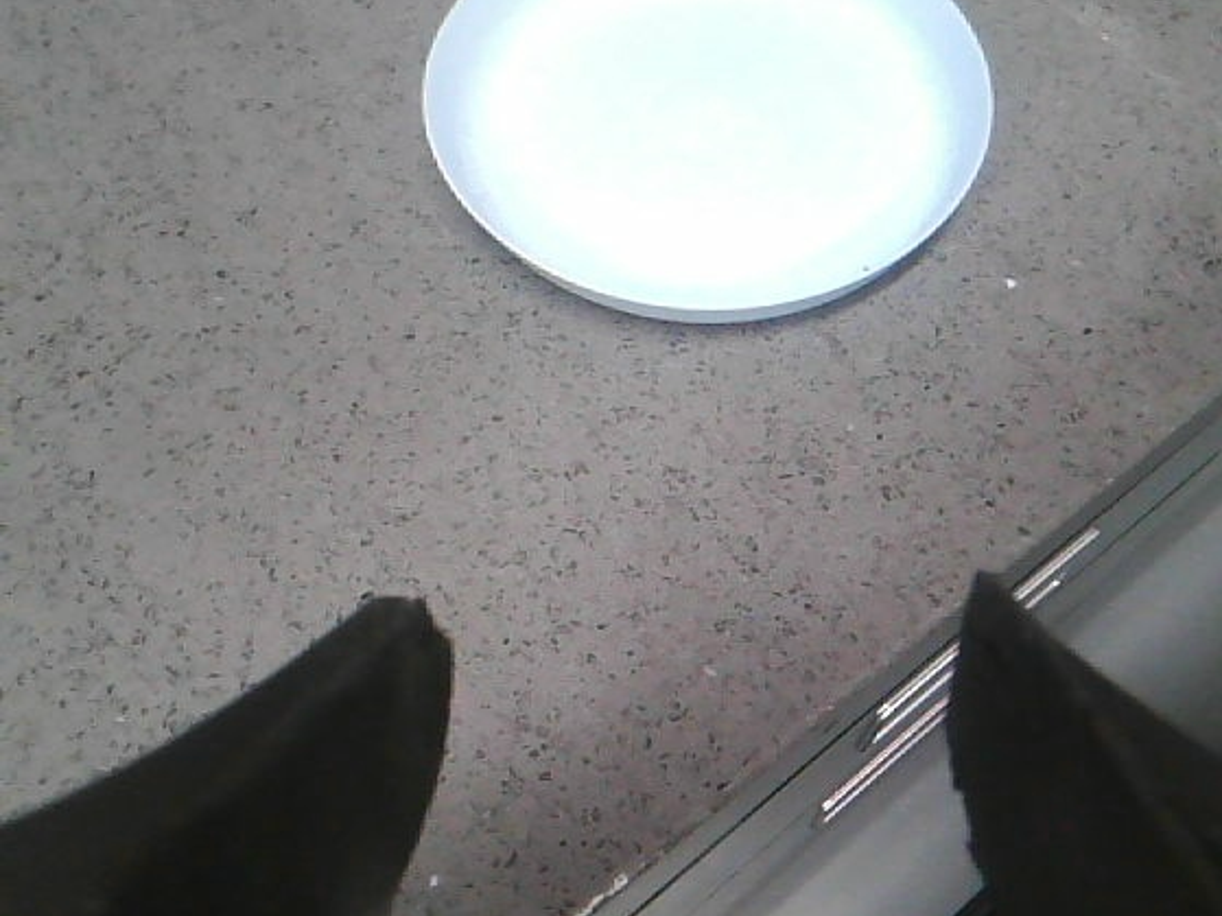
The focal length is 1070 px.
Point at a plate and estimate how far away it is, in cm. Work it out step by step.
Pixel: (707, 141)
Endpoints: (429, 139), (987, 139)
Size in the image = 987 - 429 = 558 px
True size: about 17.8 cm
Depth = focal length * true size / size in the image = 1070 * 17.8 / 558 = 34.1 cm
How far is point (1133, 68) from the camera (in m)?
0.386
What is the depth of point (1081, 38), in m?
0.393
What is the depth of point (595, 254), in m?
0.335
